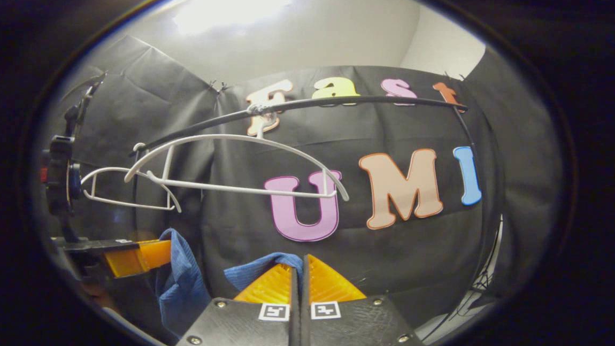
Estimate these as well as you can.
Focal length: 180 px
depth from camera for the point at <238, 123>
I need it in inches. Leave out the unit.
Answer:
31.1
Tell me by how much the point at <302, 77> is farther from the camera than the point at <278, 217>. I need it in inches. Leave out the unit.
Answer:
9.9
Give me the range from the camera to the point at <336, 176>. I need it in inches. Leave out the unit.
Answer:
23.2
